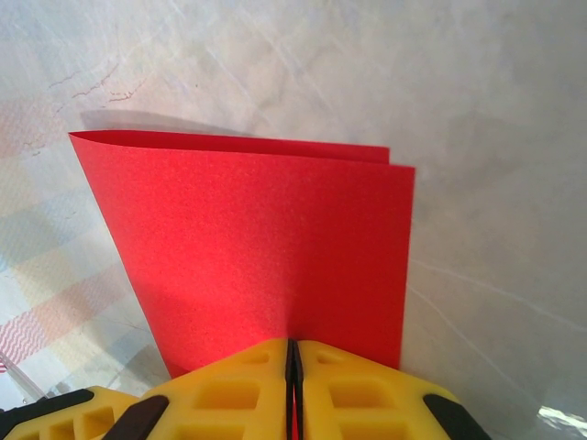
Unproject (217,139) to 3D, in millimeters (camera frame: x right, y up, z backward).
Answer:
(-15, 17, -76)

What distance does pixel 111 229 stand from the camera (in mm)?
118

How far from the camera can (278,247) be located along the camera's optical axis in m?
0.08

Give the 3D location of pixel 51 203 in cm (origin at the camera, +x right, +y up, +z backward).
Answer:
(-10.0, 0.7, -15.1)

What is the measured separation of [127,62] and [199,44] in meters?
0.03

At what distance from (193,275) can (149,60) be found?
0.05 meters

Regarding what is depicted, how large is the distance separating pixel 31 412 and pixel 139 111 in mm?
128

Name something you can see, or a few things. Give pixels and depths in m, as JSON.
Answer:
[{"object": "table", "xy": [459, 92], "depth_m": 0.047}, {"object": "paper", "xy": [256, 238], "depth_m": 0.078}]

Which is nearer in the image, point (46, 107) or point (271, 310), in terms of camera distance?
point (271, 310)

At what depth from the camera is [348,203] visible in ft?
0.20

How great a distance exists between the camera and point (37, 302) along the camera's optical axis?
0.25m

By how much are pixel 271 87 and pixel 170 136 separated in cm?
3.3

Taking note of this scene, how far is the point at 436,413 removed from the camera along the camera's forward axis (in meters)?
0.06

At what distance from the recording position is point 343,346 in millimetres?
80

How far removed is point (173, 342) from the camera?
0.13 metres

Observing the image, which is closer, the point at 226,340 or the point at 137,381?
the point at 226,340

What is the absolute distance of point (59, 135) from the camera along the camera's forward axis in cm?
11.9

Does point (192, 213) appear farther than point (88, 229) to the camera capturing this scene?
No
